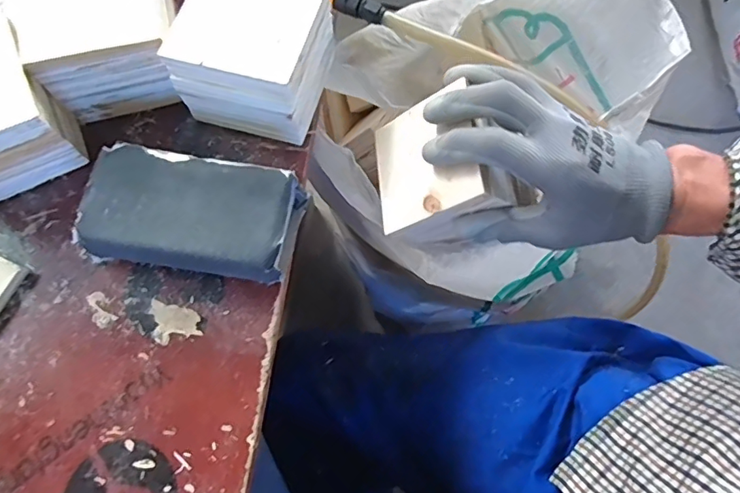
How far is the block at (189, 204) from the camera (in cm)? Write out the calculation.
Opposite edges: (82, 196), (296, 231)
Physical size ≈ 15.2 cm
Apparent size = √((296 − 82)² + (231 − 196)²) = 217 px
Focal length ≈ 510 px
Distance = focal length × physical size ÷ apparent size = 510 × 15.2 ÷ 217 = 35.7 cm
